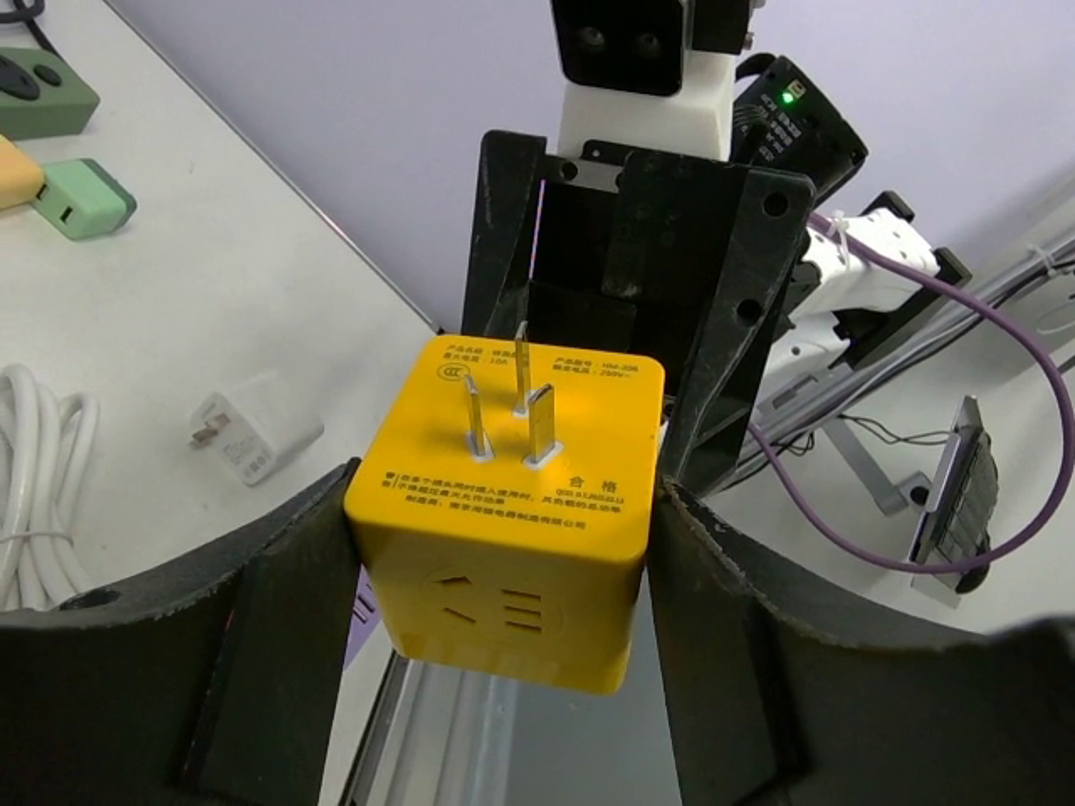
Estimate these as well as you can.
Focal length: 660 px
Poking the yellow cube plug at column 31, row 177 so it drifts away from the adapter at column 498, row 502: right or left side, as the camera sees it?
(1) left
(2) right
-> 2
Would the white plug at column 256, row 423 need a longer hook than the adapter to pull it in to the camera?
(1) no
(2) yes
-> 2
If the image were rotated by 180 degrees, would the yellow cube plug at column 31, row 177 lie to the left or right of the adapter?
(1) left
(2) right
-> 2
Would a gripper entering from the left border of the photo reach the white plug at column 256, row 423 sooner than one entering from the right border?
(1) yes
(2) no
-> 1
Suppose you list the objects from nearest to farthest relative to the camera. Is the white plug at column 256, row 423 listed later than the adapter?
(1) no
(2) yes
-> 2
